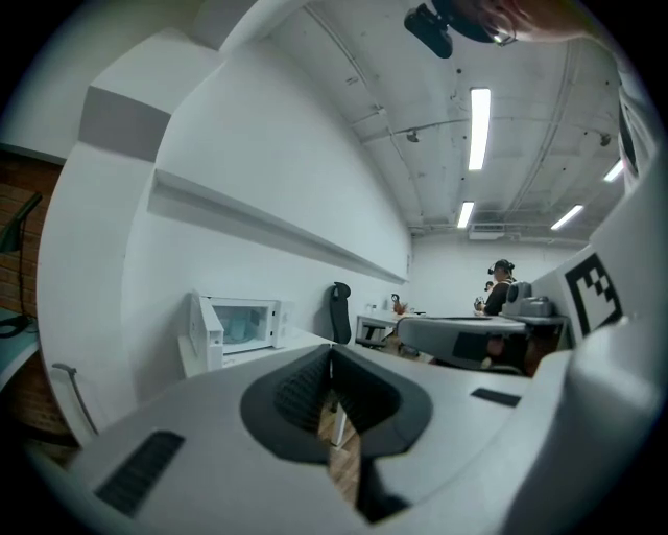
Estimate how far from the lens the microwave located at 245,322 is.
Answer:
It's roughly 2.1 ft from the lens.
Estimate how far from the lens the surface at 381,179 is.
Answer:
It's roughly 7.6 ft from the lens.
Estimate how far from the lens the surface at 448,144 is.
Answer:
It's roughly 5.1 ft from the lens.
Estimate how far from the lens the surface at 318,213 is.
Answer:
It's roughly 3.8 ft from the lens.
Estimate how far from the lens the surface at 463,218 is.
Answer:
It's roughly 8.8 ft from the lens.
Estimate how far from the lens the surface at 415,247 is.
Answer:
It's roughly 14.7 ft from the lens.
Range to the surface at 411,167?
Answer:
The surface at 411,167 sits about 7.1 ft away.
